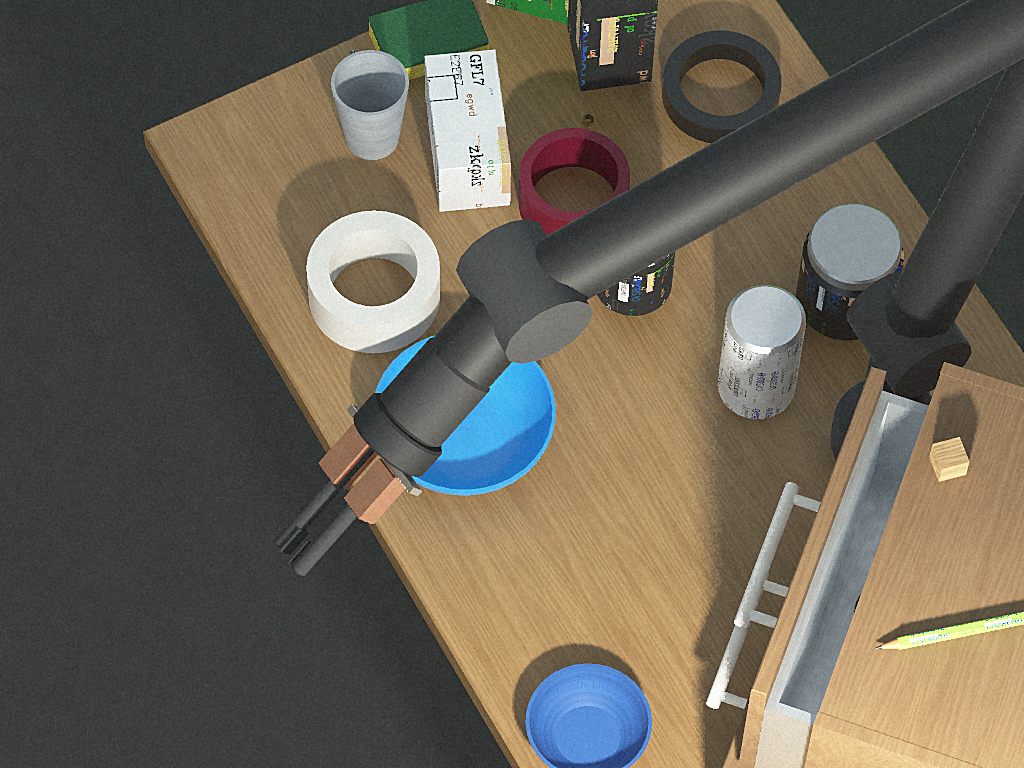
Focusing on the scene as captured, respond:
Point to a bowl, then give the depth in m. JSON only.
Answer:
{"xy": [588, 718], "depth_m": 2.975}

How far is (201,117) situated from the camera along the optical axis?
325.1cm

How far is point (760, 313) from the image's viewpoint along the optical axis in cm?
302.1

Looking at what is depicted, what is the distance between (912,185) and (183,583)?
38.62 inches

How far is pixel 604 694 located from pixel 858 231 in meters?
0.45

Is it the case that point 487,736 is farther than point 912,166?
No

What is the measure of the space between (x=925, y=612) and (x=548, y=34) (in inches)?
33.10

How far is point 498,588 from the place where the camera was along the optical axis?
9.954 feet

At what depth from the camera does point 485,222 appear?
3.20 meters

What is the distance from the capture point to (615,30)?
3191 mm

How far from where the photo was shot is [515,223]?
264.4 cm

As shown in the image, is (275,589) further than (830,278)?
Yes

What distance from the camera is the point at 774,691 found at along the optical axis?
2.67 meters

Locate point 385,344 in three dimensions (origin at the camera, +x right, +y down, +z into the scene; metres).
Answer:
(-0.108, -0.034, 3.128)

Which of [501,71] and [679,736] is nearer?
[679,736]

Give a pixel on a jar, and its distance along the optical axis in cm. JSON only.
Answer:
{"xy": [845, 264], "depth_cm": 307.2}

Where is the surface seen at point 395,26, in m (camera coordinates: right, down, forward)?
(-0.104, -0.318, 3.268)

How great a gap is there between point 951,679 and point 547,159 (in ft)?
2.48

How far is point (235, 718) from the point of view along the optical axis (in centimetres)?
396.8
